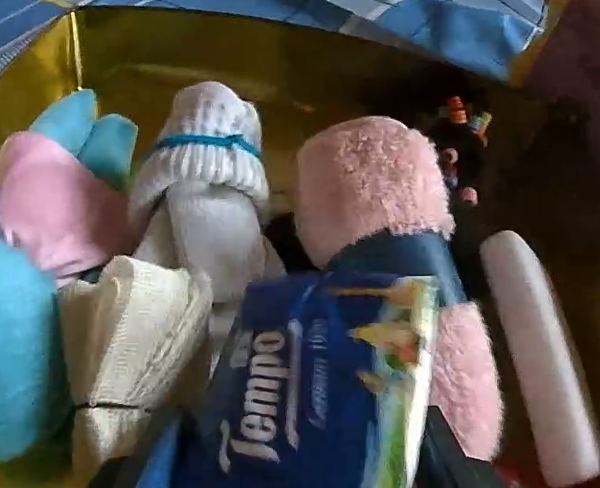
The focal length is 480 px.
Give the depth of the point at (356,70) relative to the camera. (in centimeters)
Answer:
24.7 centimeters
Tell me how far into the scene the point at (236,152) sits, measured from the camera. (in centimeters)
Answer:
15.8 centimeters
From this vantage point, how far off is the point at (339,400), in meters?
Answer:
0.094 meters
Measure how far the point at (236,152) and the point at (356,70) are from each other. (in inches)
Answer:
4.8 inches
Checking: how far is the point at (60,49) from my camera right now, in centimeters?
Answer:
21.2 centimeters
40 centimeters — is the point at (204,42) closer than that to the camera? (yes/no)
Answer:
Yes
